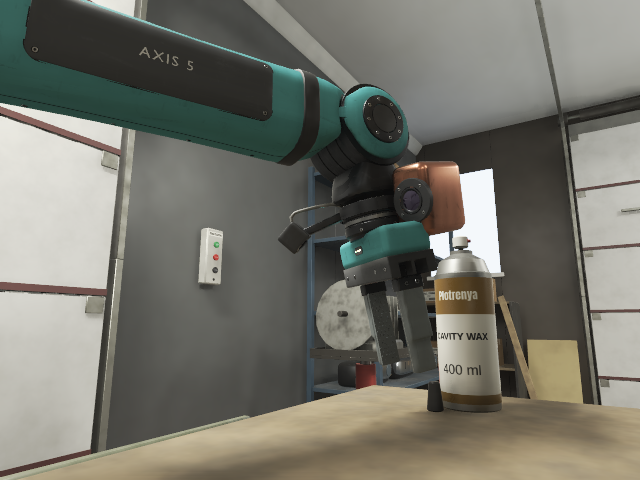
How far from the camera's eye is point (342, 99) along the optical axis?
394 mm

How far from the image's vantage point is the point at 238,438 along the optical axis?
0.343 metres

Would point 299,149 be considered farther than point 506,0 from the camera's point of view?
No

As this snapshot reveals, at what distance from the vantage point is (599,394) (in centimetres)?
339.8

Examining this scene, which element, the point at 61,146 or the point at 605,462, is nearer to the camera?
the point at 605,462

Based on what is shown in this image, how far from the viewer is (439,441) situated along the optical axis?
1.100 feet

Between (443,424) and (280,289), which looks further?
(280,289)

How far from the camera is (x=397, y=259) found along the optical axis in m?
0.364

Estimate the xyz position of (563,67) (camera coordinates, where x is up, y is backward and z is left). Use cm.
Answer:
(132.1, -323.2, -186.4)

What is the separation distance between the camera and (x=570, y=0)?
256.3 cm

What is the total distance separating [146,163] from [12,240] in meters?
0.642

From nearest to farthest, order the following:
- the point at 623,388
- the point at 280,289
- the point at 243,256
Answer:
the point at 243,256
the point at 280,289
the point at 623,388

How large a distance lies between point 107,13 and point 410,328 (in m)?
0.338

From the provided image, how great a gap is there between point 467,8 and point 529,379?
8.749 ft

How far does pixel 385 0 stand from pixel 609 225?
8.472ft

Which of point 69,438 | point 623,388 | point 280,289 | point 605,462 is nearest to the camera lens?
point 605,462

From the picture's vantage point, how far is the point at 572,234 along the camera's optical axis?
12.090ft

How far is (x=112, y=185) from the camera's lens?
1.539 meters

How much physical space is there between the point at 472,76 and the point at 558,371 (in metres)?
2.522

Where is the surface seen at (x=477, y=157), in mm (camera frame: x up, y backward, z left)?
(839, -4295, -1602)

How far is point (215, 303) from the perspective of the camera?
2016 mm

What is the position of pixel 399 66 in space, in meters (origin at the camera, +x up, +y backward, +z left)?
(1.325, -3.223, -0.607)

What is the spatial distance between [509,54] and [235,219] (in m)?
2.377
